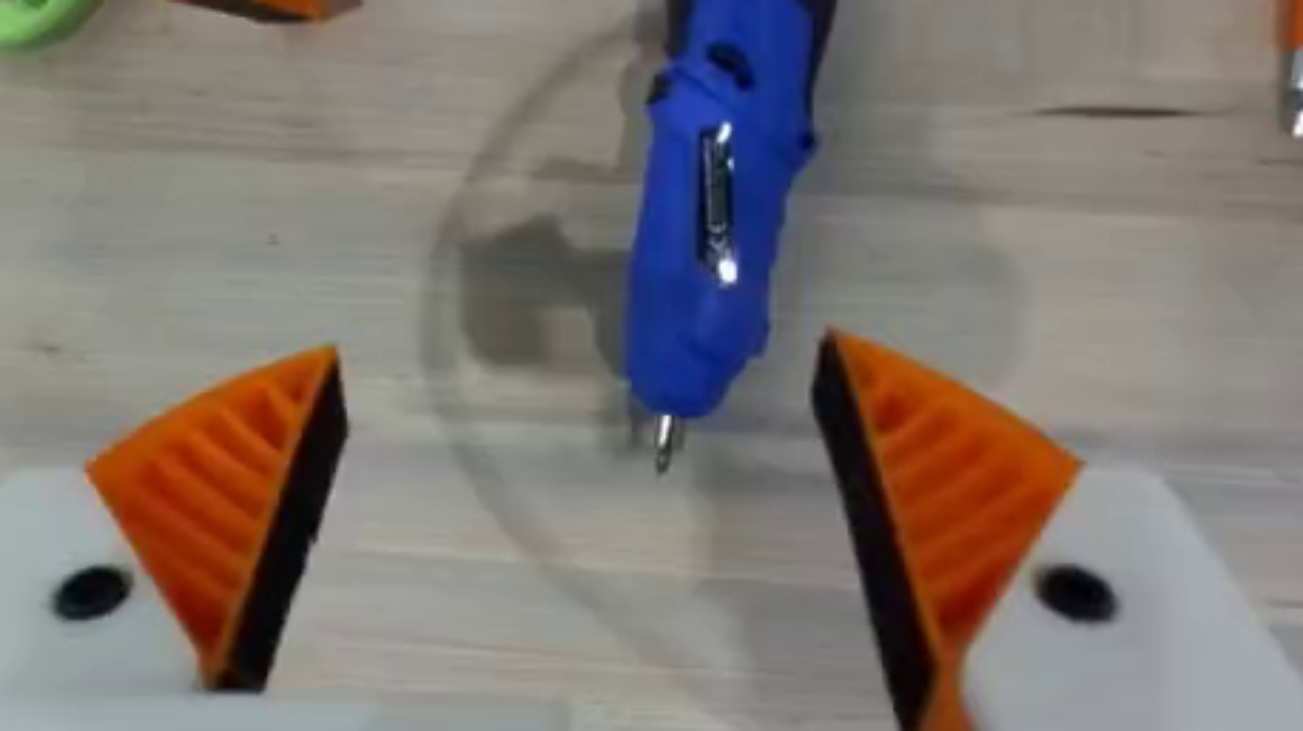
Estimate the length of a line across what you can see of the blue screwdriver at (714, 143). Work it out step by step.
True size ≈ 5.0 cm
Edges: (656, 136), (811, 155)
Apparent size = √((811 − 656)² + (155 − 136)²) = 156 px
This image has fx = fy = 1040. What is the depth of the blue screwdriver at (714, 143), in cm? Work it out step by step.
Depth = focal length × true size ÷ apparent size = 1040 × 5.0 ÷ 156 = 33.3 cm
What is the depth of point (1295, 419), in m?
0.367
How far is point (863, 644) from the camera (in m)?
0.394
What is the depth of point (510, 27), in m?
0.357
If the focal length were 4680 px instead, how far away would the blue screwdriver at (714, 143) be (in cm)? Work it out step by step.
Depth = focal length × true size ÷ apparent size = 4680 × 5.0 ÷ 156 = 150.0 cm
